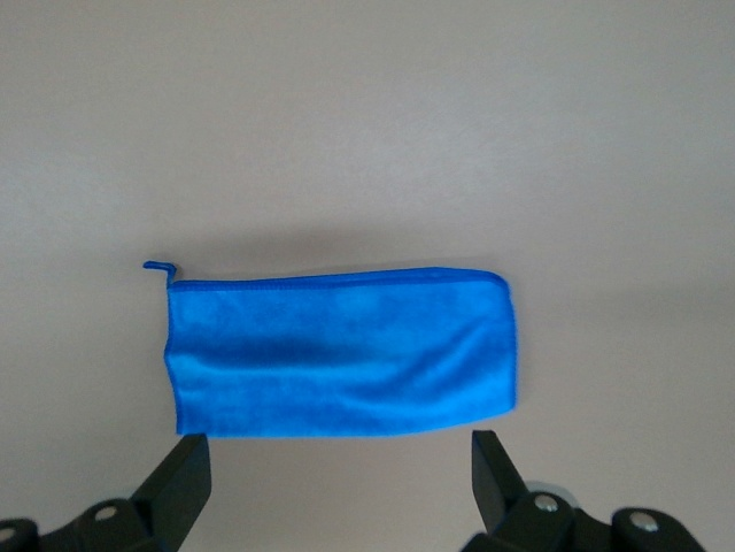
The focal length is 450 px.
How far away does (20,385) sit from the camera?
15.20 inches

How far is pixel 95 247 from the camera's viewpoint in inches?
14.43

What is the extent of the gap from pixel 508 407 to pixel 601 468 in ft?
0.36

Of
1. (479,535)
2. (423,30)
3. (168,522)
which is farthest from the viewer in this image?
(423,30)

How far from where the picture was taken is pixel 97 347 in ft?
1.25

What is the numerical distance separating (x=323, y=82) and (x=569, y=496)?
41.7 cm

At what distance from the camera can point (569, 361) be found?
38.1 centimetres

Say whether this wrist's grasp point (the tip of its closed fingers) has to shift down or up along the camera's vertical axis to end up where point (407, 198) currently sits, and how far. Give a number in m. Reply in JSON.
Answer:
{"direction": "up", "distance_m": 0.124}

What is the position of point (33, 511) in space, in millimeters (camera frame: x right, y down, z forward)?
(-309, 214, 405)

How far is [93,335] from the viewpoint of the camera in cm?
37.9

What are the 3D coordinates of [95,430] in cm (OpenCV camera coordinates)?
(-24.5, 13.6, 39.3)

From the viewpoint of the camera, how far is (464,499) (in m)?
0.40

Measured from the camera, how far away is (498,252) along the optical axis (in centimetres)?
36.6

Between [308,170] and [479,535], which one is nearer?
[479,535]

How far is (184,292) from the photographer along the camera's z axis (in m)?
0.37

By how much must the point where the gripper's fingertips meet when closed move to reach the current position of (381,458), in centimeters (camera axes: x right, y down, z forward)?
(2.1, 10.1, 23.2)

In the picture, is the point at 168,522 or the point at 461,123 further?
the point at 461,123

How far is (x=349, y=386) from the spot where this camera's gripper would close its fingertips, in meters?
0.22

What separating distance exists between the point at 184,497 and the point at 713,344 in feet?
1.40

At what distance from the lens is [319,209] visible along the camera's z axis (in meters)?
0.36

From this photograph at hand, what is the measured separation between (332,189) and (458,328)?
155 millimetres

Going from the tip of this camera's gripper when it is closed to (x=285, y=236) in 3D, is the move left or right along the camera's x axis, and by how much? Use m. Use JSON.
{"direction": "left", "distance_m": 0.059}

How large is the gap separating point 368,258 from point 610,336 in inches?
8.54

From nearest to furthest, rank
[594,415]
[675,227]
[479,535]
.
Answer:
[479,535], [675,227], [594,415]

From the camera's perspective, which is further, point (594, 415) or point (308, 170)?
point (594, 415)

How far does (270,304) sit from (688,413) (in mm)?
376

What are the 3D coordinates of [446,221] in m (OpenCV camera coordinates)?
(0.062, -0.046, 0.362)
